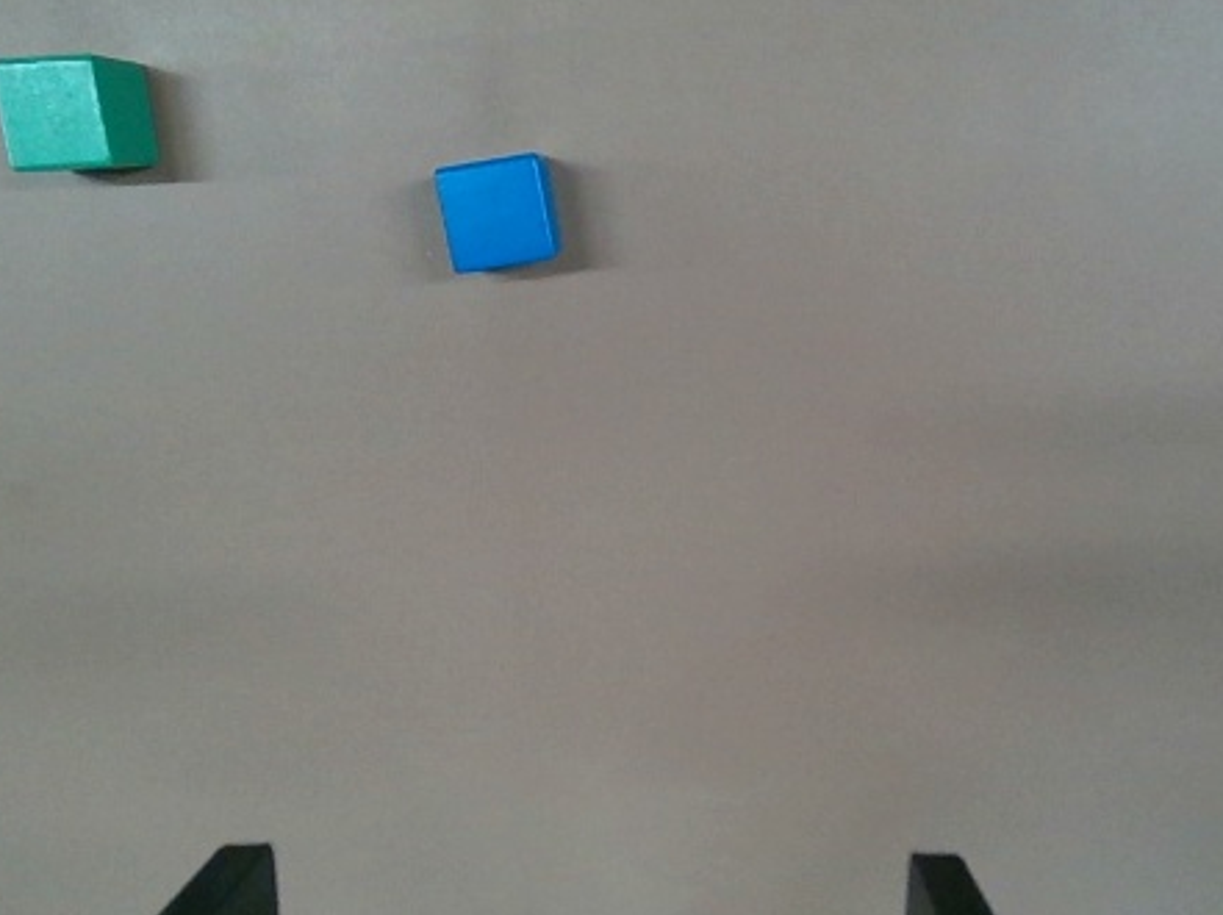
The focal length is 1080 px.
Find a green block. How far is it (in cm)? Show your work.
Position in the image: (73, 109)
Opposite edges: (73, 56), (73, 167)
Apparent size = 167 - 56 = 111 px
Real size ≈ 4.9 cm
Distance = focal length * real size / apparent size = 1080 * 4.9 / 111 = 47.7 cm
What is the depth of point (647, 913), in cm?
67.4
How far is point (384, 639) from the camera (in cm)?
62.2
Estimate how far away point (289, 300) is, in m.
0.57
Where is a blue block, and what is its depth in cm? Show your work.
Position in the image: (497, 212)
Opposite edges: (444, 223), (554, 204)
Apparent size = sqrt((554 - 444)^2 + (223 - 204)^2) = 112 px
Real size ≈ 5.3 cm
Distance = focal length * real size / apparent size = 1080 * 5.3 / 112 = 51.1 cm
